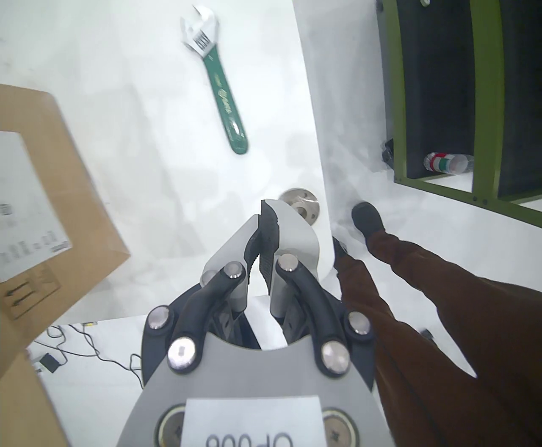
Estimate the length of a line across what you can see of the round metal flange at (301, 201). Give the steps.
True span ~ 4.9 cm
Edges: (288, 190), (318, 215)
Span in the image = sqrt((318 - 288)**2 + (215 - 190)**2) = 39 px
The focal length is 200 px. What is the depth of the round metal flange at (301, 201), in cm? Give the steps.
Depth = focal length * true span / span in the image = 200 * 4.9 / 39 = 25.1 cm
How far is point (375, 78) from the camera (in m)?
0.712
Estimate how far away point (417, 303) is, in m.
1.004
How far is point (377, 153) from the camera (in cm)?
79.4
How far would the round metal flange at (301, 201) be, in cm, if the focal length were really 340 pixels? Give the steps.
Depth = focal length * true span / span in the image = 340 * 4.9 / 39 = 42.7 cm
